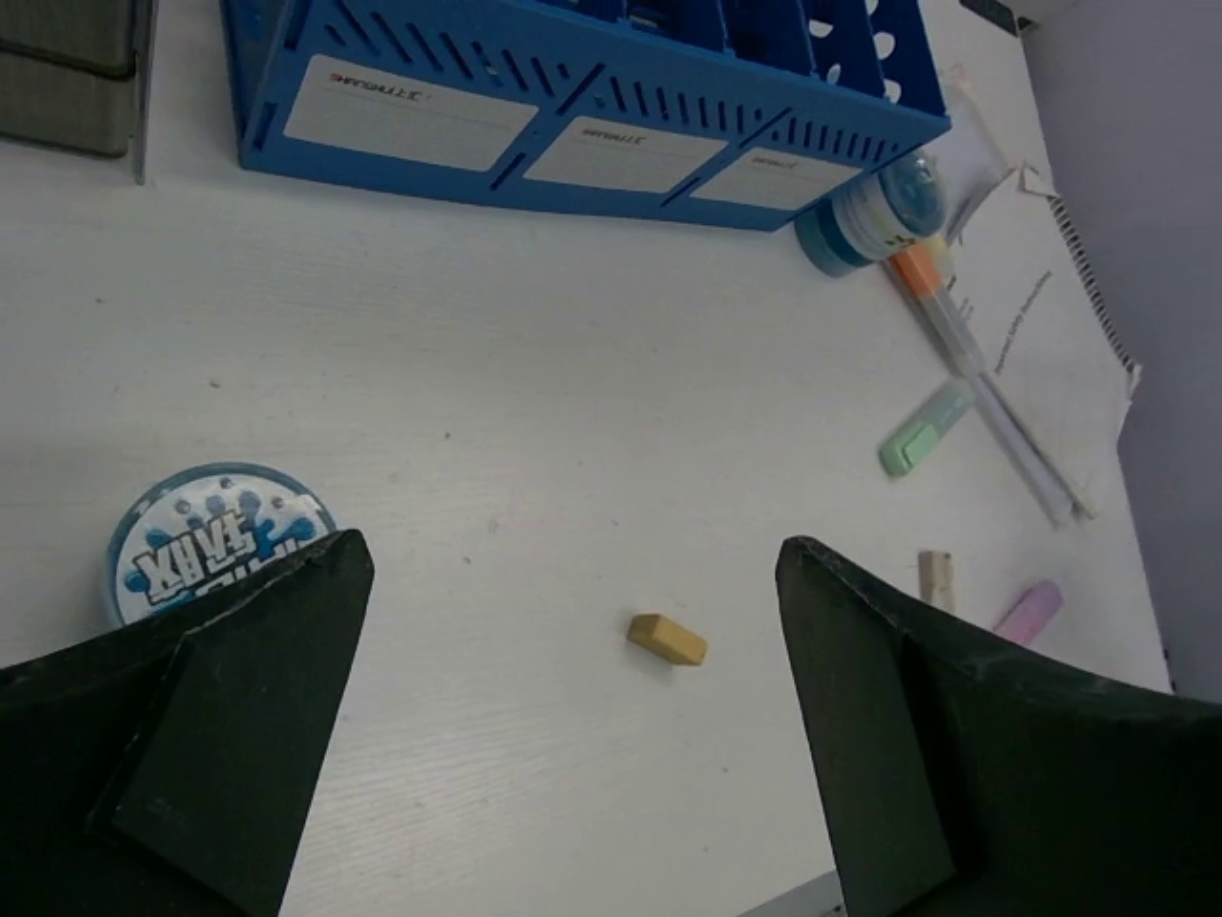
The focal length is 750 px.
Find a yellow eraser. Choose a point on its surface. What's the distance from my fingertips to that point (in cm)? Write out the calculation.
Where the fingertips would meet: at (569, 550), depth ≈ 14.9 cm
Yellow eraser: at (669, 639), depth ≈ 35.2 cm
Ahead = object depth - fingertip depth = 35.2 - 14.9 = 20.3 cm
Right of the fingertips ≈ 3.9 cm
Down from the fingertips ≈ 6.5 cm
Total distance = √(ahead² + right² + down²) = √(20.3² + 3.9² + 6.5²) = 21.7 cm
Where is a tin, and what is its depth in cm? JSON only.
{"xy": [201, 533], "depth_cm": 21.1}
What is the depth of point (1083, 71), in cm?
76.5
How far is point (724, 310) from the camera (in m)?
0.44
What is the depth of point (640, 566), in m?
0.38
